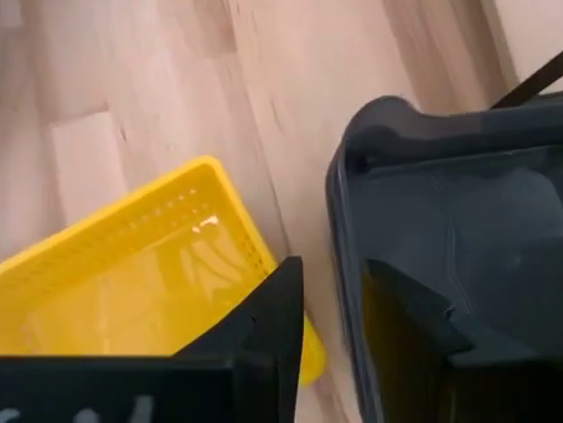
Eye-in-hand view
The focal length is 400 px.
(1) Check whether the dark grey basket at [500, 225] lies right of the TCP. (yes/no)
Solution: Yes.
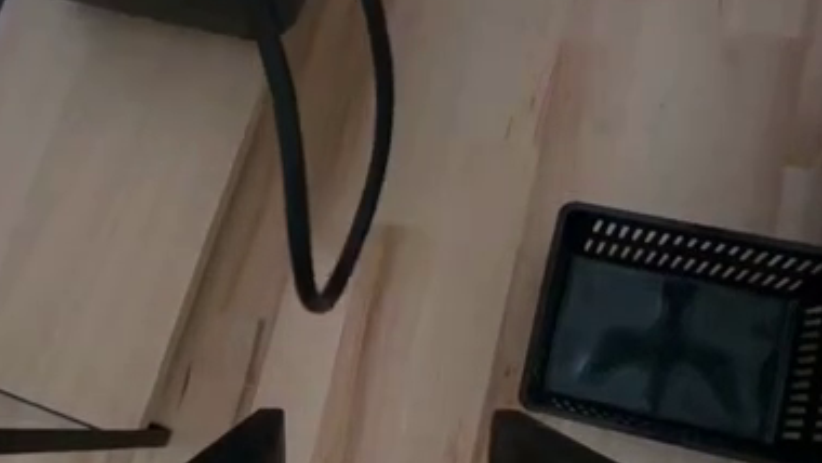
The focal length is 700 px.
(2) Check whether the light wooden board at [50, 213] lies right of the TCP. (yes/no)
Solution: No.
